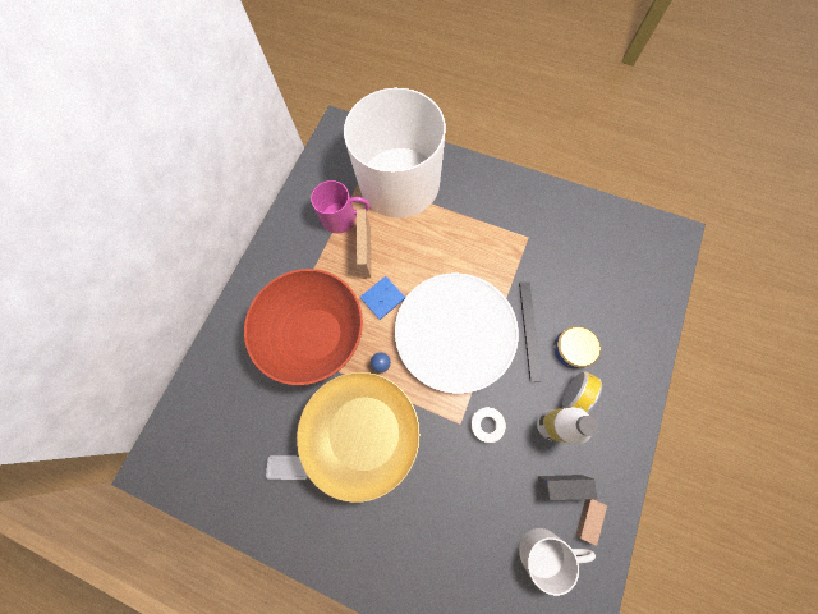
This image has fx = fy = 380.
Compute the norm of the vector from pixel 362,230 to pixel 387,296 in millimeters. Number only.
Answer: 150
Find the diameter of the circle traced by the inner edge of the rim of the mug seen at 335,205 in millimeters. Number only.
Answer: 78
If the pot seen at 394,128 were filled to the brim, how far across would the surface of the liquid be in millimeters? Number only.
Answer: 196
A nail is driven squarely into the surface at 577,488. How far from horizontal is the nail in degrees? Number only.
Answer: 90
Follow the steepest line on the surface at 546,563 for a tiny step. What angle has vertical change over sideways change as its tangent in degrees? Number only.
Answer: 0
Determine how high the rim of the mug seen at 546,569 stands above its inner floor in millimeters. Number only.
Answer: 63
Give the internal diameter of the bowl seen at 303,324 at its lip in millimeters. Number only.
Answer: 224
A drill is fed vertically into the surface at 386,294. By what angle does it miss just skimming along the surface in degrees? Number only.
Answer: 89
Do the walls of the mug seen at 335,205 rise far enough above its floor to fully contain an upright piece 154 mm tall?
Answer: nope
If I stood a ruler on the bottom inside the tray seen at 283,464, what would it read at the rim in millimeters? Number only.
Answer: 9
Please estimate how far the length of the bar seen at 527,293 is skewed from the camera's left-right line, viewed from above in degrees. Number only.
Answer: 89
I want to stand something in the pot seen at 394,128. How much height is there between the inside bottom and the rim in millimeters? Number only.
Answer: 174
